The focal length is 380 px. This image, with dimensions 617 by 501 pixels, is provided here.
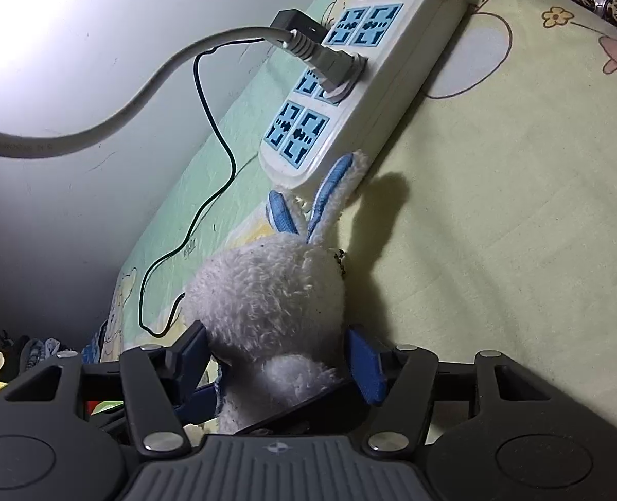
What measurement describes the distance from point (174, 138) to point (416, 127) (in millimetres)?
448

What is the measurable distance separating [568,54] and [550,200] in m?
0.073

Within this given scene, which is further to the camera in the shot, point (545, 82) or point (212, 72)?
point (212, 72)

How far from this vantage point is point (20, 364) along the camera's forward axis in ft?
2.472

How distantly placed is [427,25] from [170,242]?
420 mm

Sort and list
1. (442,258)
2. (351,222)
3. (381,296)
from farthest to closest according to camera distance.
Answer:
(351,222)
(381,296)
(442,258)

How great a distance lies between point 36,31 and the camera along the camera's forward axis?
0.363m

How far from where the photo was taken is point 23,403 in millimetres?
55

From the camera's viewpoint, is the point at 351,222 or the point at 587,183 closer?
the point at 587,183

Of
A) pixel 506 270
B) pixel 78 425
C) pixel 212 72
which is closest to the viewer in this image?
pixel 78 425

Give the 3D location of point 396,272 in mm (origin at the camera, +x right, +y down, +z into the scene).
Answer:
(40, 10, 174)

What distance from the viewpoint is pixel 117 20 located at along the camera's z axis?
387 millimetres

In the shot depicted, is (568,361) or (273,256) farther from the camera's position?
(273,256)

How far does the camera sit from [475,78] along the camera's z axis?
0.169 meters

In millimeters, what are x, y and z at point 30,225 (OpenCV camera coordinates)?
(-562, -46, 630)

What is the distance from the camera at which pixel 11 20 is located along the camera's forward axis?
33.7 cm

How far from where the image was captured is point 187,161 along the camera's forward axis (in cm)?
57.9

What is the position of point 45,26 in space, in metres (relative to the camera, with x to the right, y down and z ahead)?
(-0.351, -0.303, 0.362)

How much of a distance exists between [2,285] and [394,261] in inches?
40.20

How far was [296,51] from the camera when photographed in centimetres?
18.0

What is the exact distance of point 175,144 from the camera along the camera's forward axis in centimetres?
55.0

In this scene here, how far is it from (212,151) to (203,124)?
70 millimetres
